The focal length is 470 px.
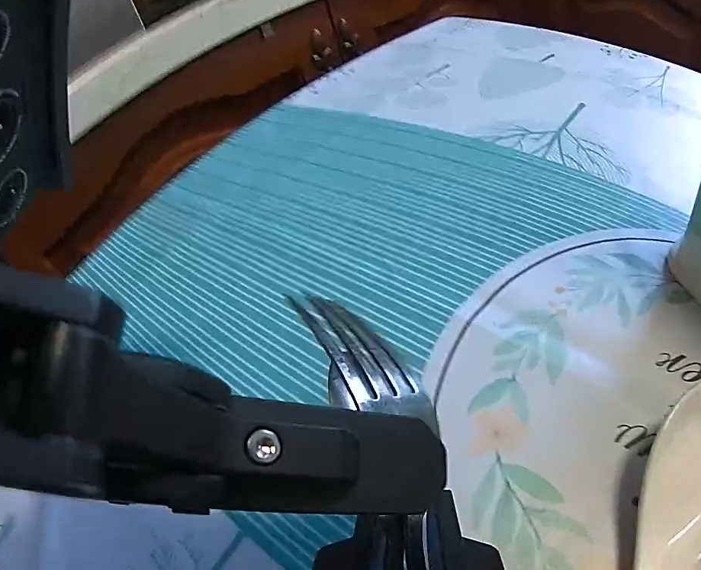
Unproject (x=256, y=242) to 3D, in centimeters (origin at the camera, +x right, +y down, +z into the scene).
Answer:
(-4.5, -2.1, 22.3)

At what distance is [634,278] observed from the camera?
0.153 metres

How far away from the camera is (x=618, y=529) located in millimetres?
98

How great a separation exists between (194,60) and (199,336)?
274 mm

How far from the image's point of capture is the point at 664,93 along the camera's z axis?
0.814ft

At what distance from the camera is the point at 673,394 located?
0.119m

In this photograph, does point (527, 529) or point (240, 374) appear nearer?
point (527, 529)

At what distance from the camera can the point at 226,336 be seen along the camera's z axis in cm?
18.5

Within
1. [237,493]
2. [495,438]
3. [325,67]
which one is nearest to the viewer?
[237,493]

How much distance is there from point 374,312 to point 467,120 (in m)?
0.146

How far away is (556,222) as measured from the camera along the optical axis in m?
0.181

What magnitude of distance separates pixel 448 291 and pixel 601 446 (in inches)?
3.08

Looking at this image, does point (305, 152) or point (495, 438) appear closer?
point (495, 438)

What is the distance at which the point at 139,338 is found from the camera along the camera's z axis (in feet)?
0.665

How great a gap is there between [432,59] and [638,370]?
0.969 feet

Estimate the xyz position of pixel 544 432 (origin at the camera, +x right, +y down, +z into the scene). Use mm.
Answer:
(57, 42, 124)

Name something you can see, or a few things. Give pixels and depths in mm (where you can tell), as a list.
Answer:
- fork [359,356]
- placemat [382,211]: 212 mm
- striped teal tablecloth [245,226]: 235 mm
- white ceramic spoon [687,470]: 99 mm

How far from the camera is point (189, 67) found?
34.9 centimetres
